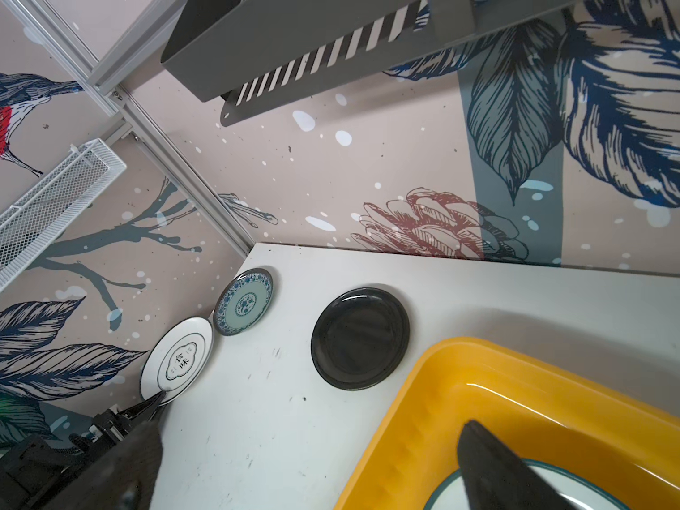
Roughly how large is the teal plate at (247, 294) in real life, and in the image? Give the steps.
True size ≈ 15.3 cm
Opposite edges: (218, 331), (268, 272)
Size in pixels = sqrt((268 - 218)^2 + (331 - 272)^2) = 77 px
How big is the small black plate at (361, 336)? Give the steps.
True size ≈ 15.0 cm
Opposite edges: (321, 377), (398, 300)
Size in pixels = sqrt((398 - 321)^2 + (377 - 300)^2) = 109 px
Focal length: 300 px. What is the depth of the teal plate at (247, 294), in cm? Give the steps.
Distance from the camera = focal length * true size / size in pixels = 300 * 15.3 / 77 = 59.6 cm
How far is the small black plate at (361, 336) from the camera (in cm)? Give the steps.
Distance from the camera = focal length * true size / size in pixels = 300 * 15.0 / 109 = 41.3 cm
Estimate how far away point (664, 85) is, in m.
0.231
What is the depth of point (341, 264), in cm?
56.4
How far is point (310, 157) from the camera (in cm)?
47.1
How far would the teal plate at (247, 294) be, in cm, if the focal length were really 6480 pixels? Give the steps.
Distance from the camera = focal length * true size / size in pixels = 6480 * 15.3 / 77 = 1287.6 cm
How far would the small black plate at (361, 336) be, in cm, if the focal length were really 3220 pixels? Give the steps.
Distance from the camera = focal length * true size / size in pixels = 3220 * 15.0 / 109 = 443.1 cm
